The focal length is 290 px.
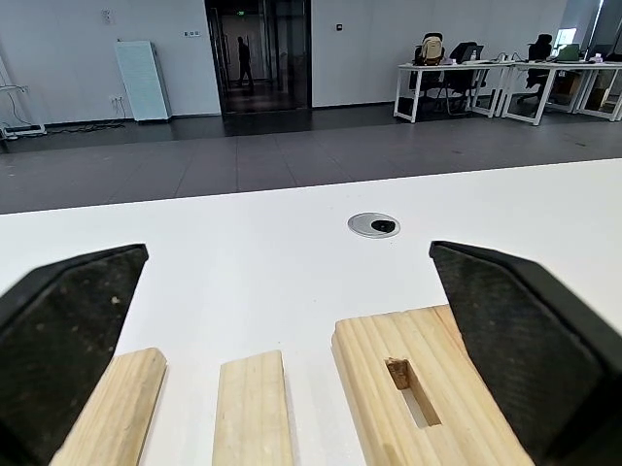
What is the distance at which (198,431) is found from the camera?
6.50 inches

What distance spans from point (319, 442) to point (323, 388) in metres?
0.031

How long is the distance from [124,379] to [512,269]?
7.67 inches

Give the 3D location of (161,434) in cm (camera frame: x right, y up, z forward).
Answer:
(-8.0, -10.7, 16.4)

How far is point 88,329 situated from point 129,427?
11.2 cm

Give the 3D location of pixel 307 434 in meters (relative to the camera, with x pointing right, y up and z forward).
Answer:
(0.001, -0.105, 0.162)

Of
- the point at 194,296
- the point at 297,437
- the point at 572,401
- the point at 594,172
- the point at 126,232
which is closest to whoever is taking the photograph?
the point at 572,401

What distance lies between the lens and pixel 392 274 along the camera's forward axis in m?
0.288

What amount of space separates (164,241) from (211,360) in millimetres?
203

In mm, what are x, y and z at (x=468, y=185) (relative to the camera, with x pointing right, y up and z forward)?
(268, 94, 484)

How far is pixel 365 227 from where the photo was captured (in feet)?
1.215

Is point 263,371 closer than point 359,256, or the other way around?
point 263,371

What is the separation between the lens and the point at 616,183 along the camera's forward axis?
1.578 feet

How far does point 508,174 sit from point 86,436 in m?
0.643

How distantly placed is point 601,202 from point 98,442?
24.15 inches

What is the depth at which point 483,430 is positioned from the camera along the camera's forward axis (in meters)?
0.139

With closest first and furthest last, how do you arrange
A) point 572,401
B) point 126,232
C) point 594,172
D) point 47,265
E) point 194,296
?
1. point 572,401
2. point 47,265
3. point 194,296
4. point 126,232
5. point 594,172

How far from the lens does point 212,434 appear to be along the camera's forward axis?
0.535 ft

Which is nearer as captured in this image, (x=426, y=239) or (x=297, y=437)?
(x=297, y=437)

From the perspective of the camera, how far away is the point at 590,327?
4.7 centimetres

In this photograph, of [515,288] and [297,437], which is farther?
[297,437]

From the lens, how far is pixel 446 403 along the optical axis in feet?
0.494

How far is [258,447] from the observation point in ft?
0.461
